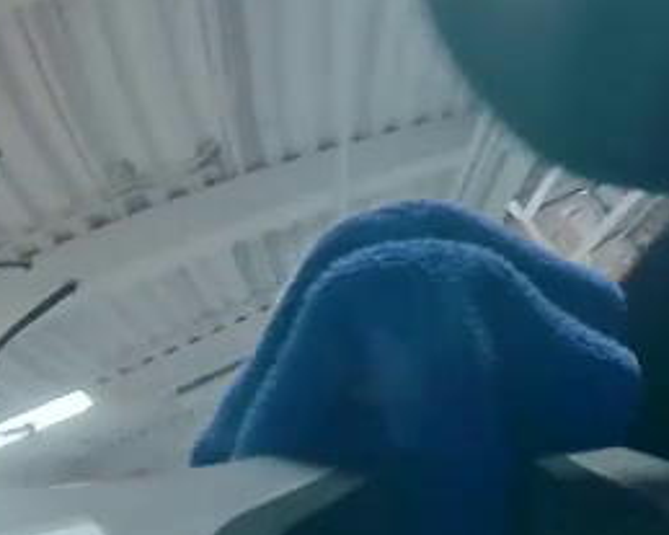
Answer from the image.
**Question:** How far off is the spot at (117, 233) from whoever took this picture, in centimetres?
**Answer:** 239.8 cm

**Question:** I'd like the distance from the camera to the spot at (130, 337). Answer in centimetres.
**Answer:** 347.5 cm

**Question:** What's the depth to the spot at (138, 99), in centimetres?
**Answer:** 184.6 cm

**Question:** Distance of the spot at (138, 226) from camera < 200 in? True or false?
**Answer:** True

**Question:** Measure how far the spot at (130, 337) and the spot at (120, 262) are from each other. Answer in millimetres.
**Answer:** 1381 mm

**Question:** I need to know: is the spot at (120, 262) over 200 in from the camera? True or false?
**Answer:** False

